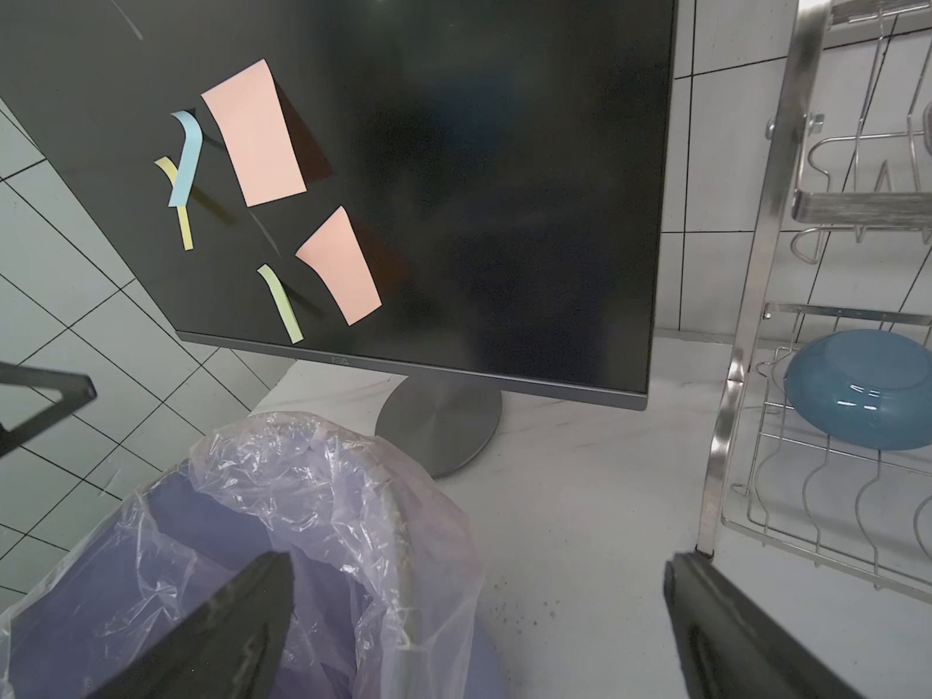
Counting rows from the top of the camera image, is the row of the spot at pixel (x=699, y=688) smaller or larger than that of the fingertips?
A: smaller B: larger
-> B: larger
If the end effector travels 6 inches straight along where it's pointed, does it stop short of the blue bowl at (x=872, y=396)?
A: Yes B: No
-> A: Yes
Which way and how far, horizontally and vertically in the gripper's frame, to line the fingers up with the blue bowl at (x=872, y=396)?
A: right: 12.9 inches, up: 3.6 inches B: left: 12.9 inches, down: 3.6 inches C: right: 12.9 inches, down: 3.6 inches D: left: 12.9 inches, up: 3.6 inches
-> C: right: 12.9 inches, down: 3.6 inches
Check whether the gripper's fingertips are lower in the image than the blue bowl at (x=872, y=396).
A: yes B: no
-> A: yes
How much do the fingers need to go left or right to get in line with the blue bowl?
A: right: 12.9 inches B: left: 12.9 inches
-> A: right: 12.9 inches
